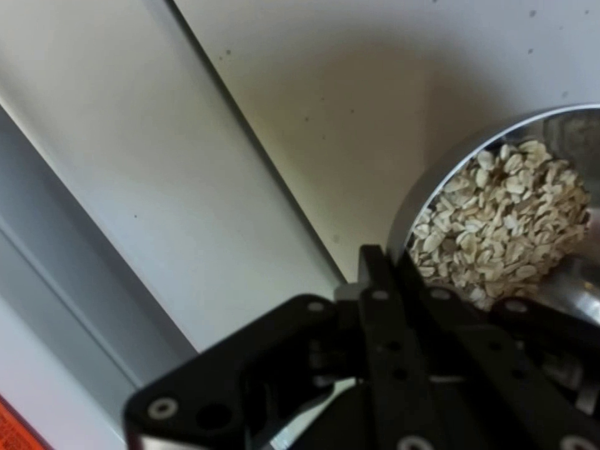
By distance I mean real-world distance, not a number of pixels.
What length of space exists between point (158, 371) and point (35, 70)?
0.198 metres

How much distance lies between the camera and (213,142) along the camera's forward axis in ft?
0.679

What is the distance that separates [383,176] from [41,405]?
0.222 metres

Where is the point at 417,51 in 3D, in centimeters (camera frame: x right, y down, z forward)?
(5.0, -7.3, 19.4)

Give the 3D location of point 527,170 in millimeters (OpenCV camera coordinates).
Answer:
(88, -21, 179)

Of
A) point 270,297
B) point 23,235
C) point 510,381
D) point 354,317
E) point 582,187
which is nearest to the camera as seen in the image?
point 510,381

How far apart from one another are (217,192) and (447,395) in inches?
5.87

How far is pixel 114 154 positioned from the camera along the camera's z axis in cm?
20.8

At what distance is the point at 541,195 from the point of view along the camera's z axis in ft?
0.598

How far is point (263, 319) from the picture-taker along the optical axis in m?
0.115

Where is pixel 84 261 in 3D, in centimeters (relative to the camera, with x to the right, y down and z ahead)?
(-13.2, 2.3, 28.1)

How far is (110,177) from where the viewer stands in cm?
21.1

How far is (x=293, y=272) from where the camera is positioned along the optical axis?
22.9 cm

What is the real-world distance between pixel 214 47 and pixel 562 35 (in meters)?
0.146

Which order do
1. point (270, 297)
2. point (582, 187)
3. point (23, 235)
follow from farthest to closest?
point (23, 235)
point (270, 297)
point (582, 187)

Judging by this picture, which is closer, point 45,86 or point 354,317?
point 354,317

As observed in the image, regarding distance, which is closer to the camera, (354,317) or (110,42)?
(354,317)

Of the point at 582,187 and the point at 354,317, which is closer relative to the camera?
the point at 354,317

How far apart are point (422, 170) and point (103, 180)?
0.147 m

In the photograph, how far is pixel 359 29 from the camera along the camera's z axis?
191 millimetres

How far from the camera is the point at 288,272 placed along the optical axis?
0.752ft

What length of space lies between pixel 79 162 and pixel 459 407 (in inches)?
7.42

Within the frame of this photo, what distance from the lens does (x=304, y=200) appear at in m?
0.216
